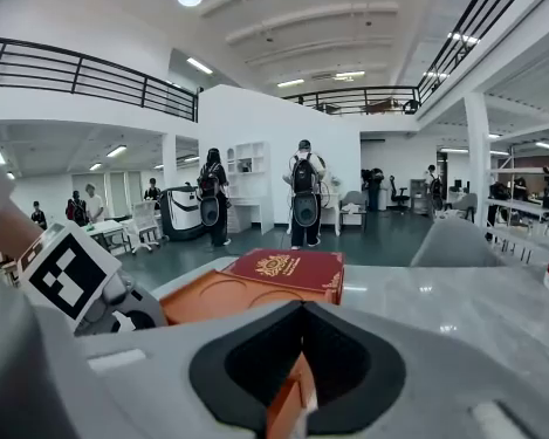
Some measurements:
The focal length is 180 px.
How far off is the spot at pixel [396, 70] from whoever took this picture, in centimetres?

426.8 cm

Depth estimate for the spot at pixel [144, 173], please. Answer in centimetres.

723.5 cm

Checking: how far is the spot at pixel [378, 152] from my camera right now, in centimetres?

469.1 cm

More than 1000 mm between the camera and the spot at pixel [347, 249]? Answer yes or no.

yes

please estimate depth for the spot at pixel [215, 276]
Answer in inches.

13.7 in

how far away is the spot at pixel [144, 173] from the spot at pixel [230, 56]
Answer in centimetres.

603.4 cm

